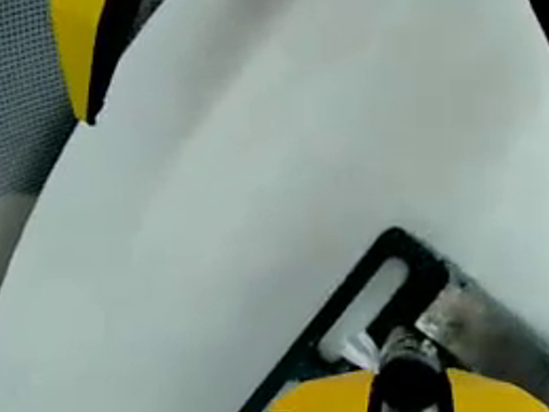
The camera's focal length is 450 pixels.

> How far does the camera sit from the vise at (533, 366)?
about 12.7 centimetres
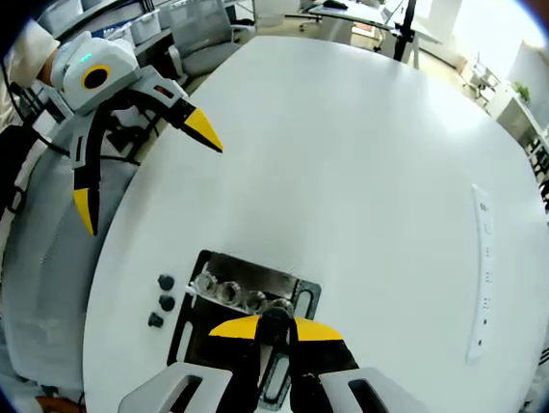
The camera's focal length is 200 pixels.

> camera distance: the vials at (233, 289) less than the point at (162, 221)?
yep
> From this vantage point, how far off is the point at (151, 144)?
about 124.0 centimetres
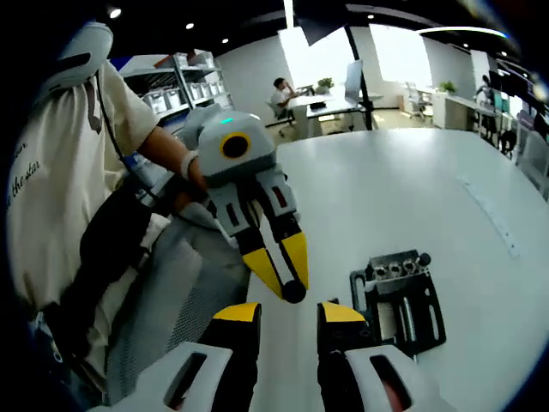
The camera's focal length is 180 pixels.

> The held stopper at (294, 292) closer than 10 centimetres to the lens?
nope
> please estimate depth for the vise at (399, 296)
about 18.5 centimetres
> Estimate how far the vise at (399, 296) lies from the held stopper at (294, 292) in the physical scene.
about 15.8 centimetres
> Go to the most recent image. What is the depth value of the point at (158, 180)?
about 119.6 centimetres
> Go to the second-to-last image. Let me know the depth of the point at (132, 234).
about 23.1 centimetres
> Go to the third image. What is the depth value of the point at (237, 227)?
about 16.2 centimetres
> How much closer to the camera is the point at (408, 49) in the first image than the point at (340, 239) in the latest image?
14.1 centimetres
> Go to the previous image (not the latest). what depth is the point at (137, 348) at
about 16.7 centimetres
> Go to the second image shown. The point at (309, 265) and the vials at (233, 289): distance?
about 8.7 centimetres
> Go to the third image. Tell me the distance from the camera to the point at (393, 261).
about 21.7 centimetres
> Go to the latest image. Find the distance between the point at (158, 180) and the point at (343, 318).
about 156.1 centimetres
